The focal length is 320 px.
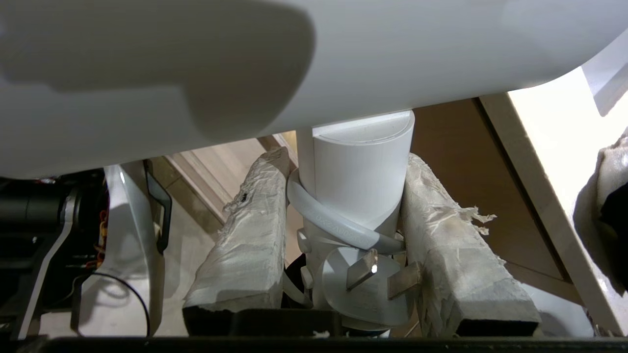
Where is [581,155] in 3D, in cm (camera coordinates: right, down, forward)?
(34.8, -3.2, 40.8)

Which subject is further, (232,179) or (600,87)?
(232,179)

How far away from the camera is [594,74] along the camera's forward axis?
49.1 cm

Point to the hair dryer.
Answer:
[361,166]

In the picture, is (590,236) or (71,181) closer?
(590,236)

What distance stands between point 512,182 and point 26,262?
100.5 centimetres

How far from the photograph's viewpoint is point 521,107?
0.364 m

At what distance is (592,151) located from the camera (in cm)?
41.6

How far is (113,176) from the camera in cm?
72.7

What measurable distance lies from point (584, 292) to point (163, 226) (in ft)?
2.823

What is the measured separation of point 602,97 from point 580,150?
12.5 cm

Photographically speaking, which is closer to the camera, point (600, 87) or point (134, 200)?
point (600, 87)

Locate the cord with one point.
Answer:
(338,221)

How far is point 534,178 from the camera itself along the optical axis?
39.9 centimetres

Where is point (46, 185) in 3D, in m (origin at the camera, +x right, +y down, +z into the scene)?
(-0.618, 0.013, 0.720)

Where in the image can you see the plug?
(367, 280)

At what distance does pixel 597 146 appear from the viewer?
42.0 cm

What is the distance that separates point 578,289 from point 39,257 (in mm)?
1077

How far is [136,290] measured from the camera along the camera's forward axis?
2.413 ft

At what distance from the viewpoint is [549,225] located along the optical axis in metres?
0.432
